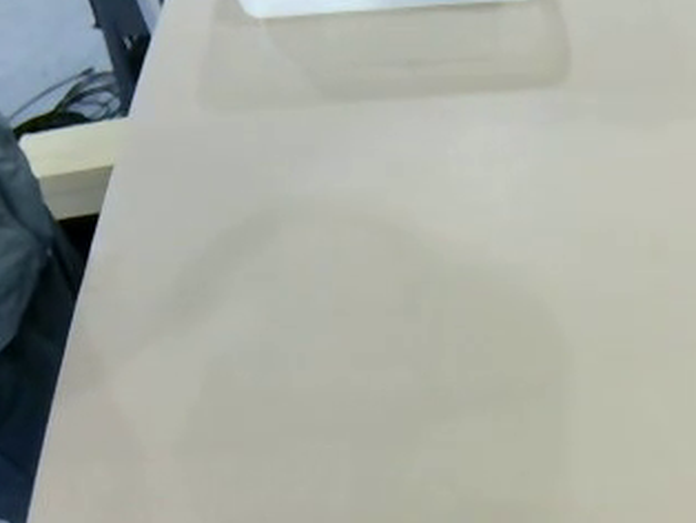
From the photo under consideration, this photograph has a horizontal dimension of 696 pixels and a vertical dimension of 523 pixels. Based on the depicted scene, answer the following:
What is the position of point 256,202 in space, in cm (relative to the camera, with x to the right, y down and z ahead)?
(-7.2, -4.7, 63.0)

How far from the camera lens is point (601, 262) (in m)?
0.555

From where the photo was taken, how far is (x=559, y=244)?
56.9 centimetres

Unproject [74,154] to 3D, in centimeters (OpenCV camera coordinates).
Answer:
(-61.4, -25.6, 174.9)

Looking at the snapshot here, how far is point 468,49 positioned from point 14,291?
470mm

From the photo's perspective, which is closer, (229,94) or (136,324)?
(136,324)

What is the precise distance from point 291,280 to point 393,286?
74 mm

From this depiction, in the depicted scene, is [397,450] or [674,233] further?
[674,233]

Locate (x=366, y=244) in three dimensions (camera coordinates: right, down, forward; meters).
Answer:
(0.014, -0.012, 0.589)

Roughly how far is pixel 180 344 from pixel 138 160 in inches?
8.01

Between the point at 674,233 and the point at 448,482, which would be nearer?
the point at 448,482

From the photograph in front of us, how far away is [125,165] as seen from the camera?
681 mm

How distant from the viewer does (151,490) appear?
488mm

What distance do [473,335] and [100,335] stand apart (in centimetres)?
26.7

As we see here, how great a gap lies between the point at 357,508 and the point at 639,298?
0.795ft

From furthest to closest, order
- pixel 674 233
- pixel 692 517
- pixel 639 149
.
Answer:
pixel 639 149
pixel 674 233
pixel 692 517

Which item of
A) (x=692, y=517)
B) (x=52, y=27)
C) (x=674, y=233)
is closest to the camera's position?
(x=692, y=517)

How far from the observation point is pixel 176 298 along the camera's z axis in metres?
0.581

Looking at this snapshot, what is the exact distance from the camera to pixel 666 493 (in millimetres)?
446

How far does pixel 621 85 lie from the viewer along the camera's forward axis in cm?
66.8

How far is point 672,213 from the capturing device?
57.6 cm

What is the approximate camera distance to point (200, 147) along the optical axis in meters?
0.681
